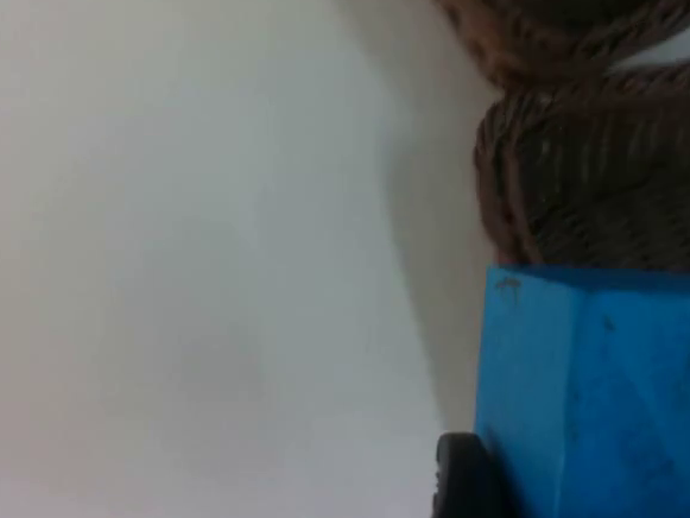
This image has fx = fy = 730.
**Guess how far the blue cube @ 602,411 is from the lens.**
8.3 cm

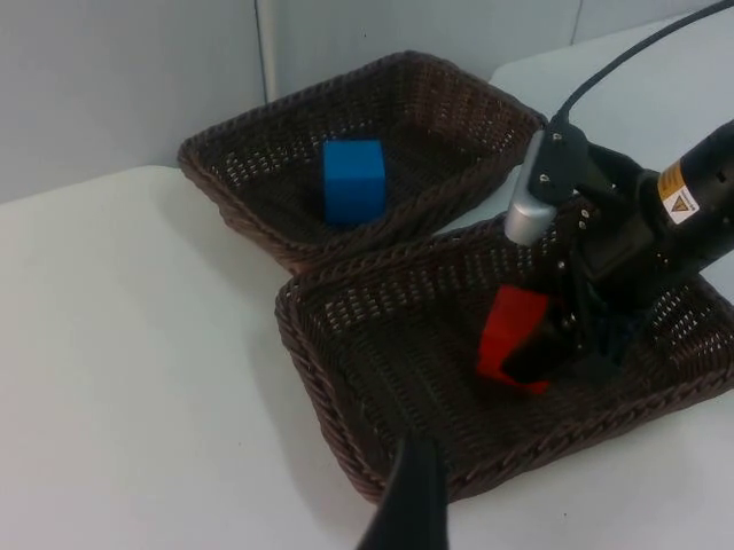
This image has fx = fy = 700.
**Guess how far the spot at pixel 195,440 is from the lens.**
47.8 cm

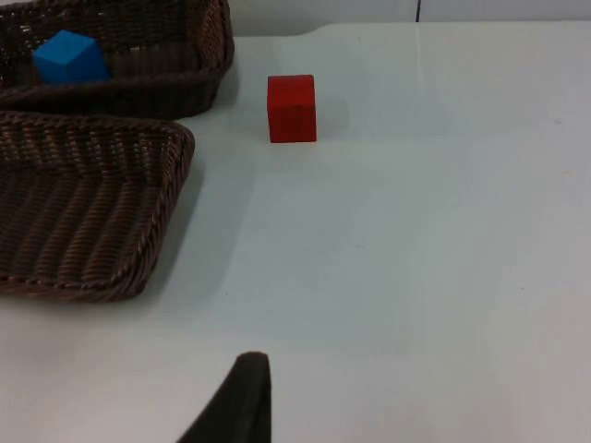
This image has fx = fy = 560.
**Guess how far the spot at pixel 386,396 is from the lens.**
40.8 cm

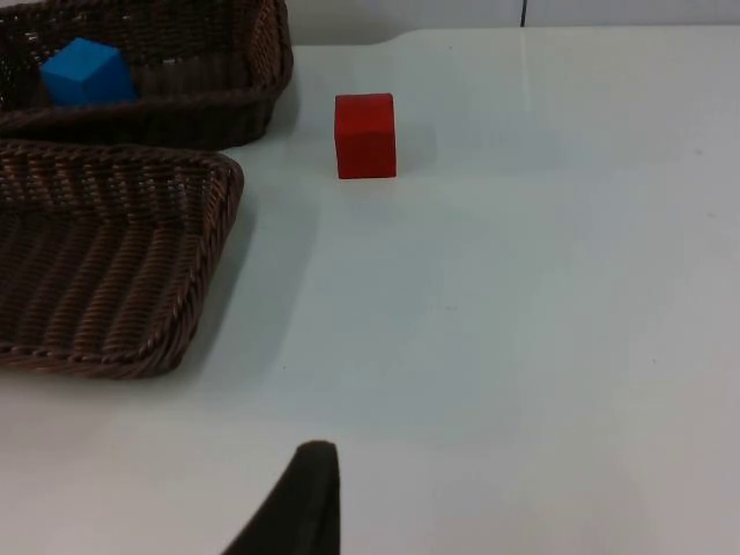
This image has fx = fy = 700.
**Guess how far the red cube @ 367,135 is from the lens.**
55.6 cm

